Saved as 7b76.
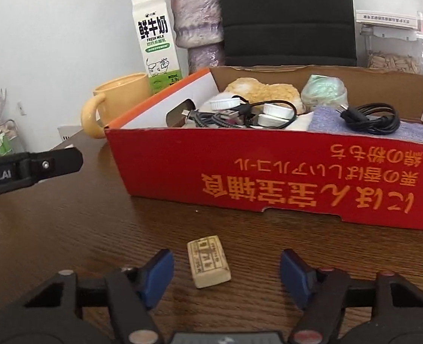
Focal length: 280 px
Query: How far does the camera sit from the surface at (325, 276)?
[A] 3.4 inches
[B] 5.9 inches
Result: [A]
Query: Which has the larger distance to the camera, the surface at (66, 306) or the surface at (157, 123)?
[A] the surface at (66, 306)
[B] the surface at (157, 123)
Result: [B]
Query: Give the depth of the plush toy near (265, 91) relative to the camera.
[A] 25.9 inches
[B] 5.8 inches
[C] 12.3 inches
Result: [C]
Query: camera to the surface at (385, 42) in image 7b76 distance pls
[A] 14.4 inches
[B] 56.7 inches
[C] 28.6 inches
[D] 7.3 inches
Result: [A]
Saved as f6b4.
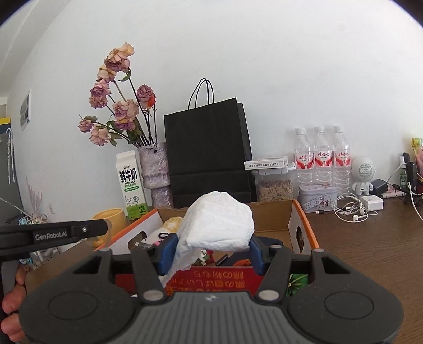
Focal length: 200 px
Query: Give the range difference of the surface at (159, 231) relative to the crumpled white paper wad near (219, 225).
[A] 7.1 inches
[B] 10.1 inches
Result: [B]
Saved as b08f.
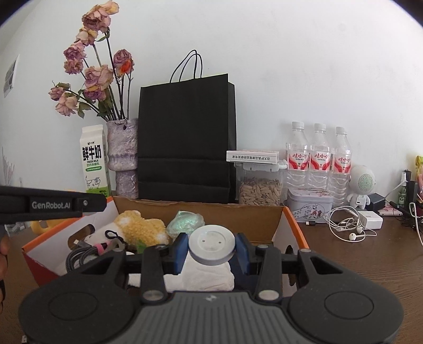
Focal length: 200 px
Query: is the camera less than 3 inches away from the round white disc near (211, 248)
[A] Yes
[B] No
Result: [B]
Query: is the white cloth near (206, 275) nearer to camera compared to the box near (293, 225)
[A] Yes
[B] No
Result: [A]
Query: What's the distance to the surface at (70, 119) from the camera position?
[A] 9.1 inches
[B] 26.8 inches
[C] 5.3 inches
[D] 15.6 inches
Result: [B]
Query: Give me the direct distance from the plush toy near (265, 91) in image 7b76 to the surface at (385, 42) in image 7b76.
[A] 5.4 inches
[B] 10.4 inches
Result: [B]
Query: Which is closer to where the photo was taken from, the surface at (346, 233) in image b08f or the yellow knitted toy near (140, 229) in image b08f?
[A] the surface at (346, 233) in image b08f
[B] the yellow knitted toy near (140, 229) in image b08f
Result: [B]
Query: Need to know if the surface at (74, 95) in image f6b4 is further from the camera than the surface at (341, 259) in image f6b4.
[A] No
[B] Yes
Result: [B]
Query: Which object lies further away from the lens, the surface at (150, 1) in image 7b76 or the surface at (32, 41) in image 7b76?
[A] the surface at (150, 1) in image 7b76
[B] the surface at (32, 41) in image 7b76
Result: [B]
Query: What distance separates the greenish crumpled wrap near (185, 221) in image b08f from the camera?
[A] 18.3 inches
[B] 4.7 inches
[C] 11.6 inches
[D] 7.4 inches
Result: [C]
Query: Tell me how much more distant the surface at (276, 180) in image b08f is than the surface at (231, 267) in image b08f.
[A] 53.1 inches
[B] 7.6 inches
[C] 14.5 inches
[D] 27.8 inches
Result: [B]
